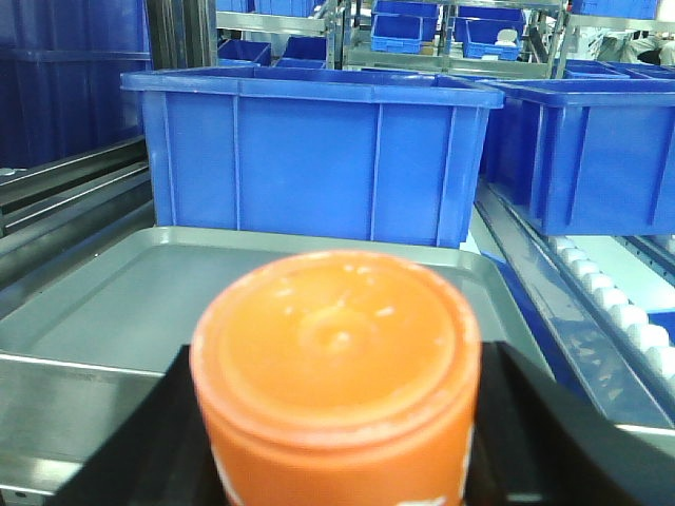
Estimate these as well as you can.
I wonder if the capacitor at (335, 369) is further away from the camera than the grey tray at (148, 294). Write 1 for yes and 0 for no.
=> 0
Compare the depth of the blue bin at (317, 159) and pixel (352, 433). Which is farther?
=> The blue bin at (317, 159) is further.
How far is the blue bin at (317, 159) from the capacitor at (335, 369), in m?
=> Roughly 0.452 metres.
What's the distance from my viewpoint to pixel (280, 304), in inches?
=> Roughly 3.5 inches from the viewpoint.
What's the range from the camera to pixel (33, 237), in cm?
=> 50.0 centimetres from the camera.
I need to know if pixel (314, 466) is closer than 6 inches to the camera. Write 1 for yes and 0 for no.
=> 1
